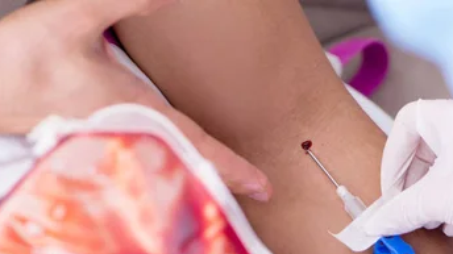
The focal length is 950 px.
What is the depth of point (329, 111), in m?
0.656
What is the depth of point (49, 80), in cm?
56.1
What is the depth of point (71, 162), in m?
0.487
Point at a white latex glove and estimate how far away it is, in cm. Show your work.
Pixel: (431, 174)
Edge pixels: (427, 227), (436, 100)
Size in pixels = √((436 − 427)² + (227 − 100)²) = 127 px
Actual size ≈ 7.8 cm
Distance = focal length × actual size / size in pixels = 950 × 7.8 / 127 = 58.3 cm
